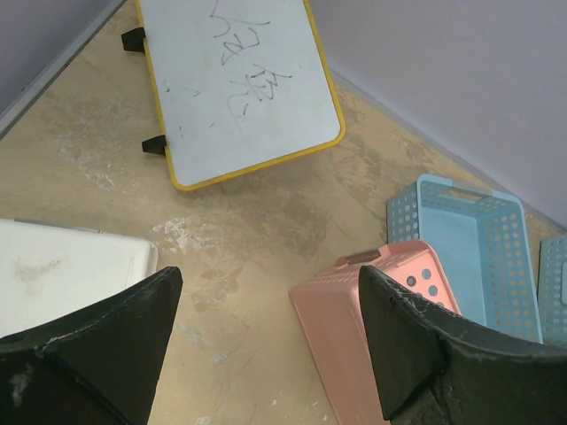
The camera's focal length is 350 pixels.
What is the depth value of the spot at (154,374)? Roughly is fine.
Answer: Approx. 5 in.
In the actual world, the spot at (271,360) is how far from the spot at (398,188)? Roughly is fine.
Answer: Approx. 13 in.
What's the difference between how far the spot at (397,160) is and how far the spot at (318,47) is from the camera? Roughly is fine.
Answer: Approx. 8 in.
